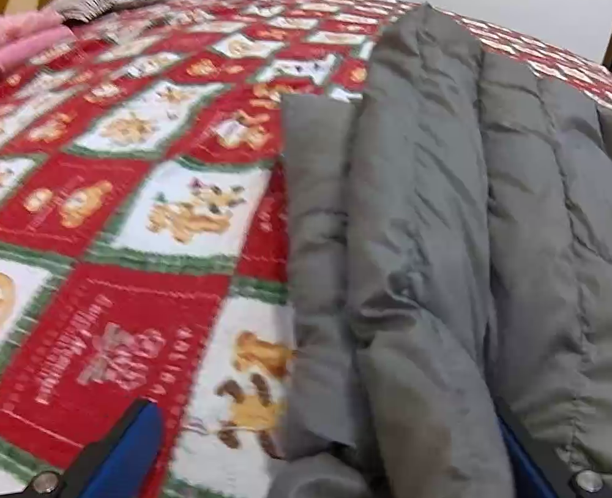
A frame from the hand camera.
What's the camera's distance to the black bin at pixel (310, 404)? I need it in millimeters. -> This image doesn't seem to have a black bin in it.
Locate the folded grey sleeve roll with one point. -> (404, 369)
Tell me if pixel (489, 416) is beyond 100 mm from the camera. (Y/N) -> N
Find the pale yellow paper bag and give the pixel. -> I'd need a view that shows the pale yellow paper bag, and this one doesn't.
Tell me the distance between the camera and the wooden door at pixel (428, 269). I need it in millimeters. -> The camera can't see the wooden door from here.
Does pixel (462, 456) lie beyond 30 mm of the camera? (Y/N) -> Y
